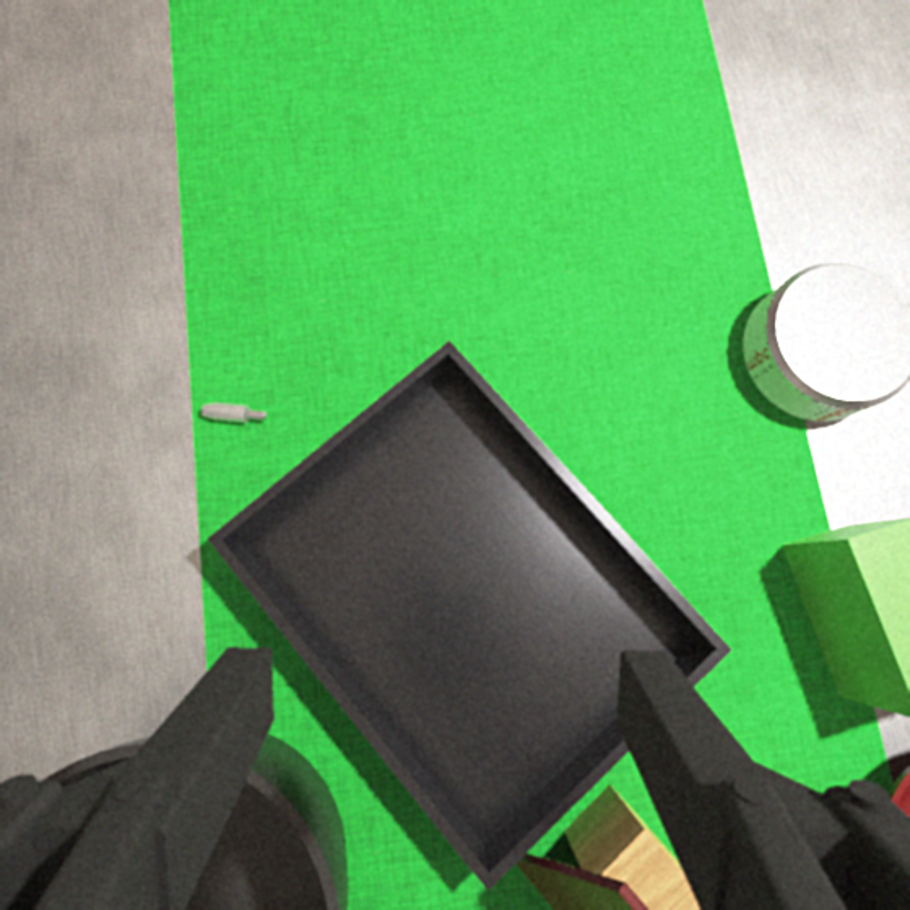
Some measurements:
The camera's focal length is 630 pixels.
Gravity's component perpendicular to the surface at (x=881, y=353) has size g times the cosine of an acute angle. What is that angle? About 0 degrees.
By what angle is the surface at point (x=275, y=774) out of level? About 85 degrees.
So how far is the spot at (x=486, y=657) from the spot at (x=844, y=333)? About 25.9 cm.
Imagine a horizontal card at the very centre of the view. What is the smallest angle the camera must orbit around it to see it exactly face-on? About 11 degrees.
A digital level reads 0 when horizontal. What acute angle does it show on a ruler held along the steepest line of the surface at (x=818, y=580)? About 90 degrees.
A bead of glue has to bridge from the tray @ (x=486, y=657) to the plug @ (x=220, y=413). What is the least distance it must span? About 4.0 cm.
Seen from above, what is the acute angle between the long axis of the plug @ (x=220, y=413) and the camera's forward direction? About 89 degrees.
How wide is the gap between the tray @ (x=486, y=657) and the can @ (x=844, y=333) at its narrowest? About 12.3 cm.
